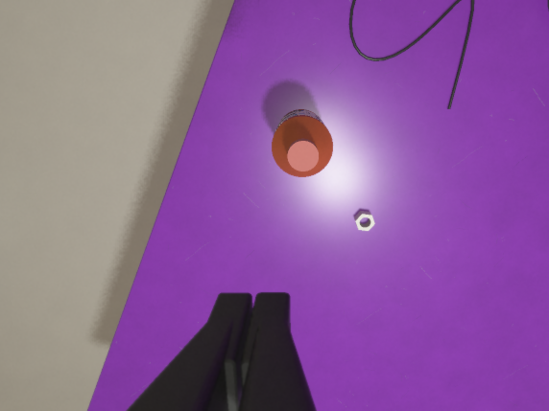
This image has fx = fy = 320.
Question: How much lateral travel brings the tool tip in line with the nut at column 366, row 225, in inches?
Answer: Right 4.3 in.

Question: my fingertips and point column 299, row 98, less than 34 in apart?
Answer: Yes.

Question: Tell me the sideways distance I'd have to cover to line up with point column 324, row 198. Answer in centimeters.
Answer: Right 4.7 cm.

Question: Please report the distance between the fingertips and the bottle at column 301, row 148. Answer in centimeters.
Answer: About 21.4 cm.

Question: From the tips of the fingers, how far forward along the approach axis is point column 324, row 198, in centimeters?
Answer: About 36.2 cm.

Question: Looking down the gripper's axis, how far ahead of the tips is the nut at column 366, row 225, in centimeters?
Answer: About 35.7 cm.

